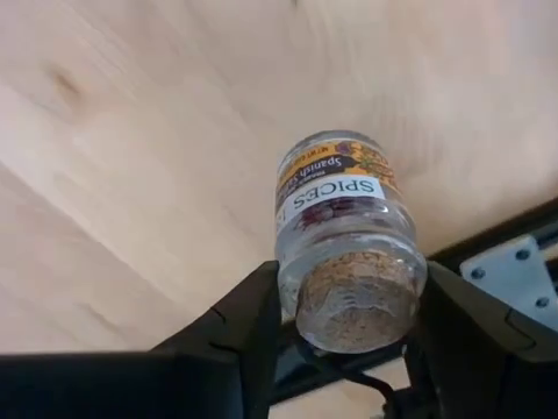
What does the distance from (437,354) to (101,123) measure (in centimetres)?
21.2

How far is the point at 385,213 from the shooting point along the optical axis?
91 millimetres

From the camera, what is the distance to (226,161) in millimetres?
231

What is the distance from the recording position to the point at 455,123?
0.680ft

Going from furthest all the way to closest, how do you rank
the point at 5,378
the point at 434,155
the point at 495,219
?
the point at 495,219, the point at 434,155, the point at 5,378

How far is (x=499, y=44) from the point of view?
0.182m

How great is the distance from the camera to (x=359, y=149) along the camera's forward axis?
111 mm

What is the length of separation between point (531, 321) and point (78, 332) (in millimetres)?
349

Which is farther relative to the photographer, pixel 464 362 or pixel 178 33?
pixel 178 33

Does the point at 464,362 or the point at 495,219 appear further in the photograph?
the point at 495,219

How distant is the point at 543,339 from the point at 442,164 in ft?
0.596

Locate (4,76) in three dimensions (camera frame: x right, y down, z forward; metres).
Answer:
(-0.144, -0.070, 0.211)

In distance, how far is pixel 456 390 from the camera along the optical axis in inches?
2.87

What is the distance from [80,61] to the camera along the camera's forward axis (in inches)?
8.02

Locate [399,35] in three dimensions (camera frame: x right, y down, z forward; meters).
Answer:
(0.061, -0.088, 0.184)

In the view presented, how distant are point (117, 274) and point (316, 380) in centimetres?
18.1

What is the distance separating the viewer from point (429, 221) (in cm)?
24.5
